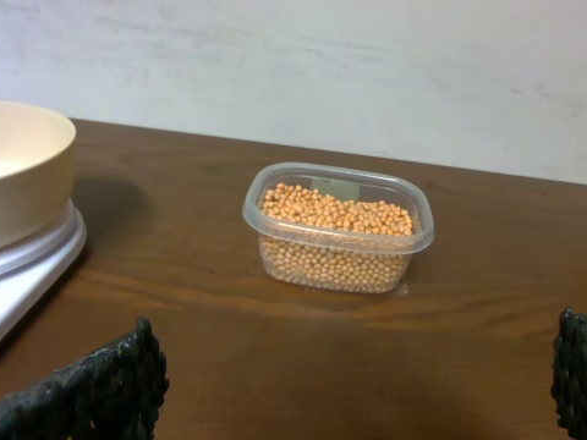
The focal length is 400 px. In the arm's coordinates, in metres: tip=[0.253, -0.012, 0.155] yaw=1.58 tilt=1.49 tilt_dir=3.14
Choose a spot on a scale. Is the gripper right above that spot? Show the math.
Scale: pixel (9, 275)
Where the gripper would land: below the picture
Gap right in the picture ≈ -0.230 m
Gap up in the picture ≈ 0.156 m
Picture right, in the arm's axes = (cos(yaw), sin(yaw)) = (cos(1.58), sin(1.58)) = (-0.009, 1.000)
Picture up, in the arm's axes = (-sin(yaw), cos(yaw)) = (-1.000, -0.009)
Move = gap right · picture right + gap up · picture up = -0.230 · (-0.009, 1.000) + 0.156 · (-1.000, -0.009) = (-0.154, -0.231) m
New position = tip + move = (0.253, -0.012) + (-0.154, -0.231) = (0.099, -0.243) m
Distance to move = √((-0.154)² + (-0.231)²) = 0.278 m
Lined up (within 0.02 m)? 0.278 ≥ 0.02, so no
